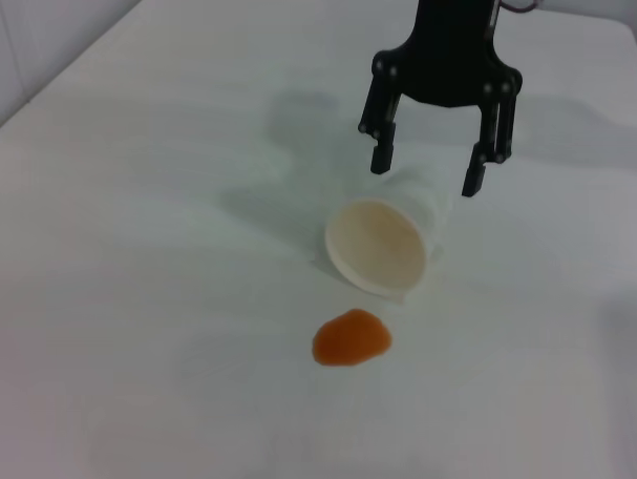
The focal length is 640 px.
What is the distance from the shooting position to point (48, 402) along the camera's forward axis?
0.358 meters

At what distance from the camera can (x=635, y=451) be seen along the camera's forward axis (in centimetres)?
36.2

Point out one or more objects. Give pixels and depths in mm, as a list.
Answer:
- paper cup (383, 237): 458 mm

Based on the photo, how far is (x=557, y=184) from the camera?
55.3 cm

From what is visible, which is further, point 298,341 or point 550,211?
point 550,211

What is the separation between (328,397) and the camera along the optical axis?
37.4cm

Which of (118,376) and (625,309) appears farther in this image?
(625,309)

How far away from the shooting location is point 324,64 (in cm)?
69.7

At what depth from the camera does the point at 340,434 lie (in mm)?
356

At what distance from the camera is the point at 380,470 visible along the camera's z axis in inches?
13.46

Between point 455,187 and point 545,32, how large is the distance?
1.217ft

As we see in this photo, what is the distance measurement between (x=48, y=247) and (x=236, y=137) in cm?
19.7

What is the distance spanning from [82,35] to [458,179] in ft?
1.417

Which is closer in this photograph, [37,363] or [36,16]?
[37,363]

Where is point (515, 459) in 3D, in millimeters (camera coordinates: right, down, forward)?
(108, 120, 353)

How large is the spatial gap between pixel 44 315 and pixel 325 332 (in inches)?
7.05

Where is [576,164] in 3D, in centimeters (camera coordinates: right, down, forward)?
(23.0, -6.7, 58.0)

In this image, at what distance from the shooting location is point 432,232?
0.463 meters
